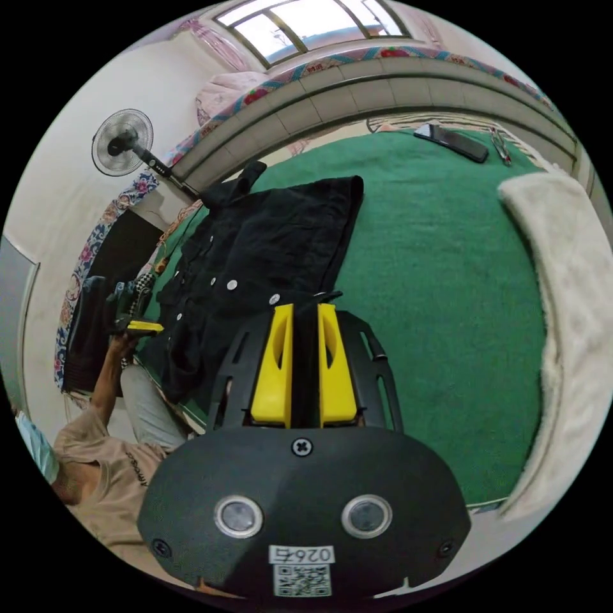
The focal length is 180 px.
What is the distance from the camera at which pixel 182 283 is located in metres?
0.467

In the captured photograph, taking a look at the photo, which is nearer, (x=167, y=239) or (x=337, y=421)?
(x=337, y=421)

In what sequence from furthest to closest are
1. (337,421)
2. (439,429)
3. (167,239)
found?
(167,239), (439,429), (337,421)

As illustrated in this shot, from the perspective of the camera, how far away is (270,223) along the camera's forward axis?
339mm

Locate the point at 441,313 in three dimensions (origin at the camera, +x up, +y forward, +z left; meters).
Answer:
(-0.004, 0.176, -0.156)

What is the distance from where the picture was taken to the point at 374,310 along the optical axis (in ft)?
0.703

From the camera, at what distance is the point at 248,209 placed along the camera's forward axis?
0.414 metres

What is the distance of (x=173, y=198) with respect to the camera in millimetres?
1203

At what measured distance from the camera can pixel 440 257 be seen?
194mm

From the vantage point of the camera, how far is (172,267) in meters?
0.640

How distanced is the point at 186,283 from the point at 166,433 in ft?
1.609

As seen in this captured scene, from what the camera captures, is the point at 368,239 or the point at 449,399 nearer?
the point at 449,399

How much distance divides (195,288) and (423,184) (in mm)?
552

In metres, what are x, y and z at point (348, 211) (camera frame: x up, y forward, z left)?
(0.169, 0.274, -0.069)

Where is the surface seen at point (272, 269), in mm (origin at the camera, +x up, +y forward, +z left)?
(71, 298, 61)

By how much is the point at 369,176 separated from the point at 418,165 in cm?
11.2

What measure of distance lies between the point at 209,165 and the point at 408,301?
171.2cm

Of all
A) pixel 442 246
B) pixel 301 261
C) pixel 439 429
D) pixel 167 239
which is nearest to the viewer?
pixel 439 429

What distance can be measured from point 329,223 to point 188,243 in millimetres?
529

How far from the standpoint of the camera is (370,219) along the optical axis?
25.9 centimetres

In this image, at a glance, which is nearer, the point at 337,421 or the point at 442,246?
the point at 337,421

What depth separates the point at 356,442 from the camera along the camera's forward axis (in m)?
0.045

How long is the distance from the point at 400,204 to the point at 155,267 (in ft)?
3.814
